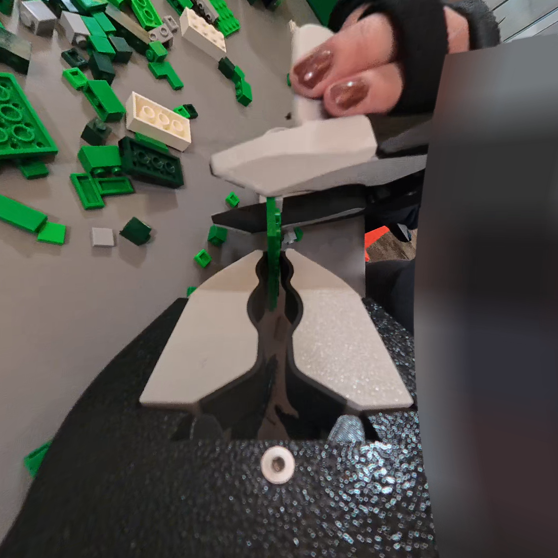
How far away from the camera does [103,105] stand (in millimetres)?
130

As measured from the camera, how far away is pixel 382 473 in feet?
0.164

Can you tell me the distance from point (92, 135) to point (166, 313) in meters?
0.098

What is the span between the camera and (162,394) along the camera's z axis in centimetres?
6.5

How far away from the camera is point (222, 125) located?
0.656ft

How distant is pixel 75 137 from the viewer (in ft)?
0.408

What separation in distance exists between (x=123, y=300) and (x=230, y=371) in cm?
7.9

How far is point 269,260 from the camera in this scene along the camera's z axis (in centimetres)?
11.6

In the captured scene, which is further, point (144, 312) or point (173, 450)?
point (144, 312)

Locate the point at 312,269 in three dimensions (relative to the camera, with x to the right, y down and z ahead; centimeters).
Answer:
(1.3, -0.4, 11.1)

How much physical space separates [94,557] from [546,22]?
684.3 cm

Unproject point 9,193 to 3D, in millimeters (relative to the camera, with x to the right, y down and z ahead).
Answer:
(-102, -33, 103)

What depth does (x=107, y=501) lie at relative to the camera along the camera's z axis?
0.149ft

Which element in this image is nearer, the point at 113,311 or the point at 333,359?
the point at 333,359

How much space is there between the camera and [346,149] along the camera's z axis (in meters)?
0.093

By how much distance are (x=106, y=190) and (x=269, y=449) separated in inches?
5.10

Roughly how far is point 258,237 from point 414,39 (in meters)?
0.132

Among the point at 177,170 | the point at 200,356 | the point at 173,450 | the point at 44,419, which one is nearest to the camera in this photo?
the point at 173,450

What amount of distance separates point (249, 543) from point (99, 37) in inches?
8.08

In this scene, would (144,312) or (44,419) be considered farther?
(144,312)

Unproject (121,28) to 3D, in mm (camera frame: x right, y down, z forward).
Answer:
(-87, -139, 148)

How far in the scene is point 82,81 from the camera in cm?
12.9

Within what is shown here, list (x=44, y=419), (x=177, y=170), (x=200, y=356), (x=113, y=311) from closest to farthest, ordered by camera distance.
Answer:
(x=200, y=356), (x=44, y=419), (x=113, y=311), (x=177, y=170)
